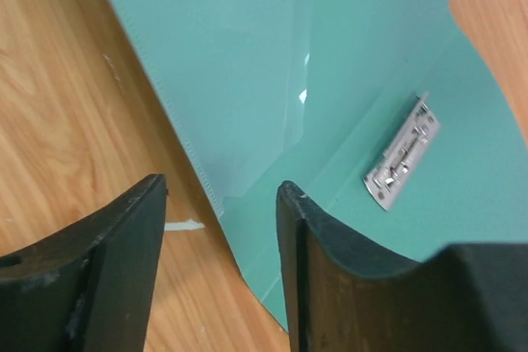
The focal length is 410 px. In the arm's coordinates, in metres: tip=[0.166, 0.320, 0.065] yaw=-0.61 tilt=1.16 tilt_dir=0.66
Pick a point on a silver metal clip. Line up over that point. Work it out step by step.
Silver metal clip: at (385, 178)
Where the gripper would land: (160, 192)
Error right in the picture ≈ 0.165 m
Error up in the picture ≈ 0.014 m
Picture right, in the arm's axes = (cos(yaw), sin(yaw)) = (cos(-0.61), sin(-0.61)) = (0.820, -0.573)
Picture up, in the arm's axes = (-sin(yaw), cos(yaw)) = (0.573, 0.820)
Move = error right * picture right + error up * picture up = 0.165 * (0.820, -0.573) + 0.014 * (0.573, 0.820) = (0.143, -0.083) m
New position = tip + move = (0.166, 0.320) + (0.143, -0.083) = (0.309, 0.237) m
Length of the move = sqrt(0.143^2 + (-0.083)^2) = 0.165 m
Lined up to begin with (within 0.02 m)? 0.165 >= 0.02, so no
